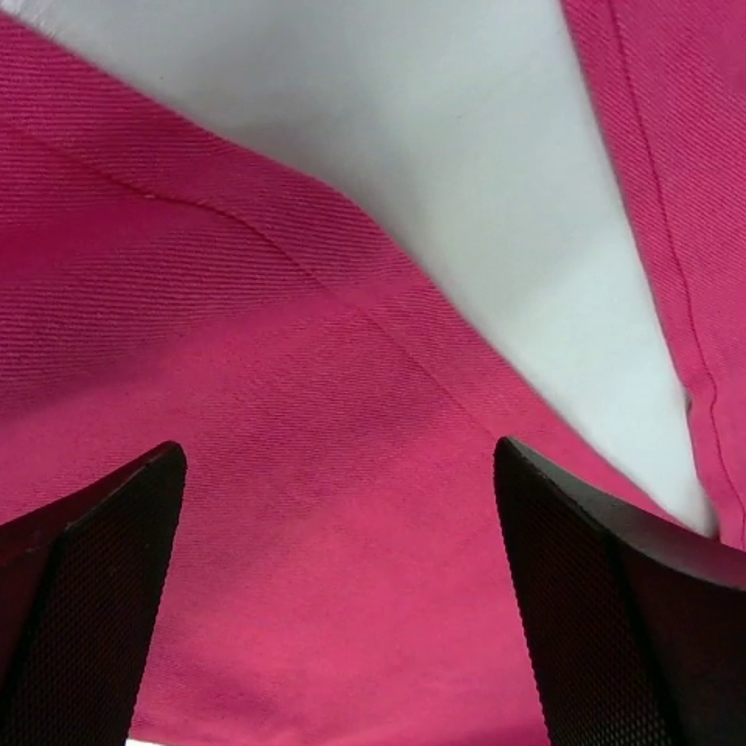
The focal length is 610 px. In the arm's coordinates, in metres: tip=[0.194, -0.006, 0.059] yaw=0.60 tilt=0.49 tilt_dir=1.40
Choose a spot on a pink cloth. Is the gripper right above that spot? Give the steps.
Pink cloth: at (712, 86)
Where the gripper would land: (276, 355)
Gap right in the image ≈ 0.147 m
Gap up in the image ≈ 0.073 m
Image right, in the arm's axes = (cos(yaw), sin(yaw)) = (cos(0.60), sin(0.60)) = (0.825, 0.565)
Image up, in the arm's axes = (-sin(yaw), cos(yaw)) = (-0.565, 0.825)
Move = gap right · image right + gap up · image up = 0.147 · (0.825, 0.565) + 0.073 · (-0.565, 0.825) = (0.080, 0.143) m
Goal = tip + move = (0.194, -0.006) + (0.080, 0.143) = (0.274, 0.137) m
Length of the move = √(0.080² + 0.143²) = 0.164 m
Lined up (within 0.02 m)? 0.164 ≥ 0.02, so no
